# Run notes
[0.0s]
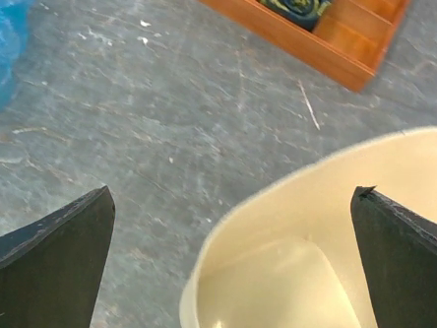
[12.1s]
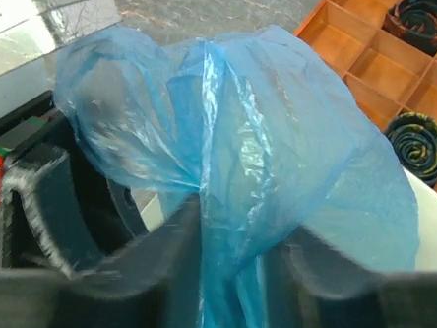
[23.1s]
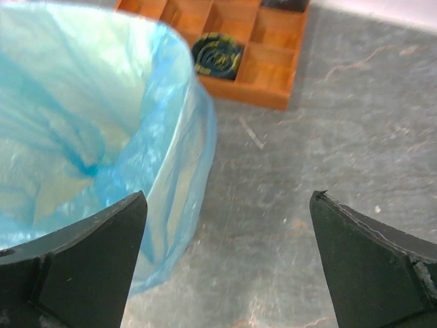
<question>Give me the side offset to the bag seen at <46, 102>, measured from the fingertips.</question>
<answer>It comes to 19.0 cm to the left.</answer>
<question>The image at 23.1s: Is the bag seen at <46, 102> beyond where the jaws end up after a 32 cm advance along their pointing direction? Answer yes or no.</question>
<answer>no</answer>
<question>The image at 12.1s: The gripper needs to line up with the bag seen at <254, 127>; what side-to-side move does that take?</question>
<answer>About 0.7 cm to the right, I think.</answer>
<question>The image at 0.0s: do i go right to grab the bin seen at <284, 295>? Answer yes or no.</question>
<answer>yes</answer>
